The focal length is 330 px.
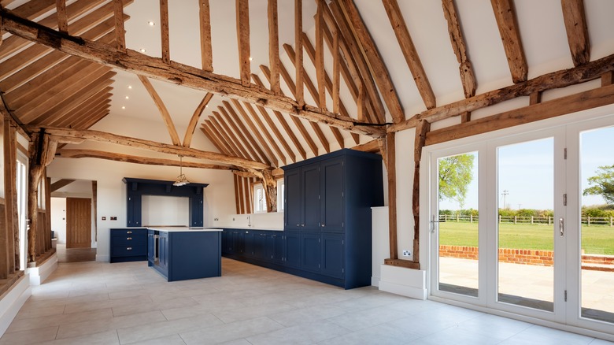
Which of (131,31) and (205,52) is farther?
(131,31)

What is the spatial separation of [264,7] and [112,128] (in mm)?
7398

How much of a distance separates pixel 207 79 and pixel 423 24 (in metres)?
2.98

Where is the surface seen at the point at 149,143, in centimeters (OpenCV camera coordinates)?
(-397, -72, 834)

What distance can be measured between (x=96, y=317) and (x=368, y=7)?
551 centimetres

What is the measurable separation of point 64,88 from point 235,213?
755 cm

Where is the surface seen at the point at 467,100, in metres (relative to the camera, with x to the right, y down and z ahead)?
(2.23, -1.00, 4.59)

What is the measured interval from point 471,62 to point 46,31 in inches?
193

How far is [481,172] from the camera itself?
4504 mm

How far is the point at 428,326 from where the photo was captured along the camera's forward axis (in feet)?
12.2

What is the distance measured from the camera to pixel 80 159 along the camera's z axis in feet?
32.0

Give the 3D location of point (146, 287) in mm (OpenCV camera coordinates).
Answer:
(-2822, 2022, 5816)

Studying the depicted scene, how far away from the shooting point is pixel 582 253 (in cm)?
353

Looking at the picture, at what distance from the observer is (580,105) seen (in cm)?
354

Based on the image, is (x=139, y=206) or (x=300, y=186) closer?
(x=300, y=186)

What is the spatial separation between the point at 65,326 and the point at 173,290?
6.32ft

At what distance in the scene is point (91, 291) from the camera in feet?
18.1

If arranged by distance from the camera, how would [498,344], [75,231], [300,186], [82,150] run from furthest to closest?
[75,231] → [82,150] → [300,186] → [498,344]

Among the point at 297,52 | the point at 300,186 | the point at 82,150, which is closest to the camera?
the point at 297,52

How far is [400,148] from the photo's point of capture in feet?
18.6

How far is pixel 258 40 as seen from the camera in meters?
6.42

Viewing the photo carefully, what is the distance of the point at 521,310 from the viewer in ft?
13.0

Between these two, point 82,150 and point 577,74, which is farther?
point 82,150
